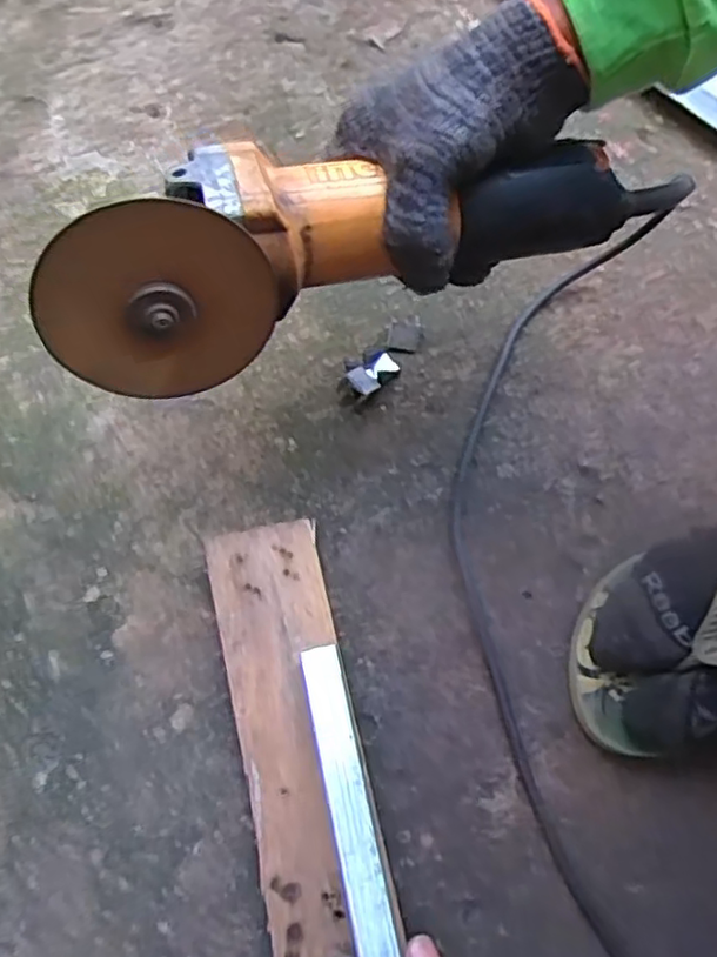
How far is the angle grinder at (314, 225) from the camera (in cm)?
36.4
